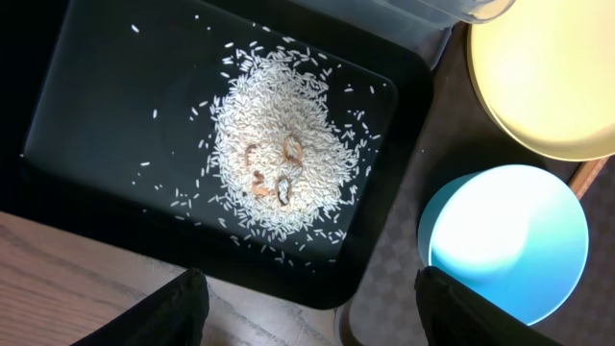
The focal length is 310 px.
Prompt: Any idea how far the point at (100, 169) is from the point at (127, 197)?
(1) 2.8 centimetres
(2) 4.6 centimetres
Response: 1

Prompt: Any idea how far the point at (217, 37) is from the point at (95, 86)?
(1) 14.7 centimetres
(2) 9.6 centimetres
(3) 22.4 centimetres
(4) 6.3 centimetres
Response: 2

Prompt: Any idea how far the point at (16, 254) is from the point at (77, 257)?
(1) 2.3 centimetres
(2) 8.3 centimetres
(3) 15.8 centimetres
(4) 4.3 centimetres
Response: 4

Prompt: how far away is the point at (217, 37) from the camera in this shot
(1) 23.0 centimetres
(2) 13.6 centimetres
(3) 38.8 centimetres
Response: 1

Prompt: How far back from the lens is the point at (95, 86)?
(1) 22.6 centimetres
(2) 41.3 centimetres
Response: 1

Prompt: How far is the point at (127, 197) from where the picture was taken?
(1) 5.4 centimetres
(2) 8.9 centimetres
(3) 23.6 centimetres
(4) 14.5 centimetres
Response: 3

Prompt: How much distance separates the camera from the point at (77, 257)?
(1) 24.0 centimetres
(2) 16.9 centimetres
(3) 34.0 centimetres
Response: 1

